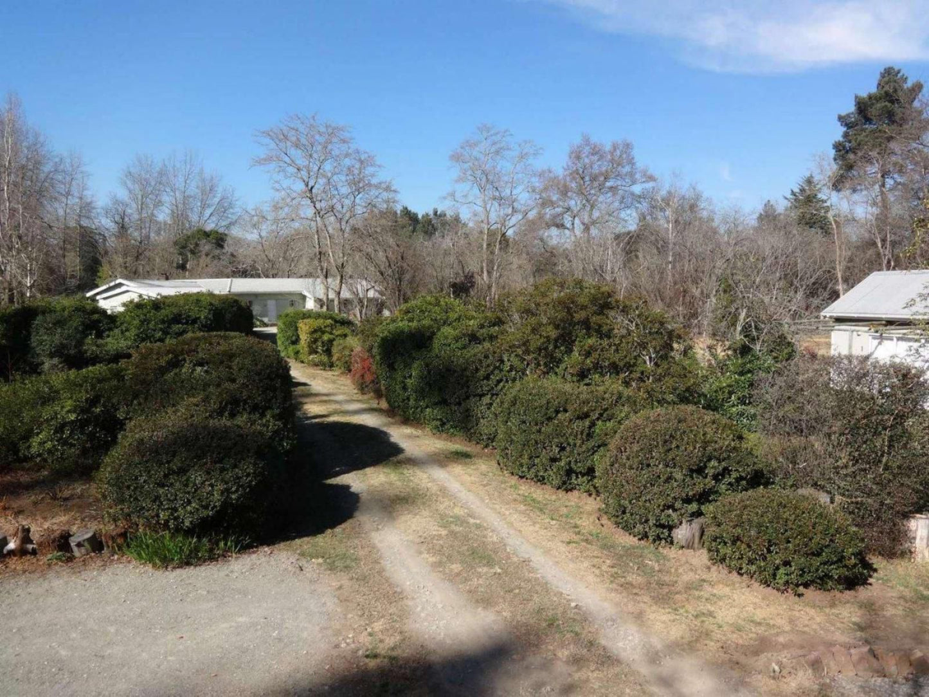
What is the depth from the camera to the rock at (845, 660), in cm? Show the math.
Edge pixels: (838, 646), (847, 675)
Real size parallel to the image plane ≈ 21.1 cm
Size in the image = √((847 - 838)² + (675 - 646)²) = 30 px
Focal length ≈ 670 px
Distance = focal length · real size / size in the image = 670 · 21.1 / 30 = 471.2 cm
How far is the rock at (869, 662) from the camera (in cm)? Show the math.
Edge pixels: (850, 649), (884, 673)
Real size parallel to the image plane ≈ 28.7 cm
Size in the image = √((884 - 850)² + (673 - 649)²) = 42 px
Distance = focal length · real size / size in the image = 670 · 28.7 / 42 = 457.8 cm
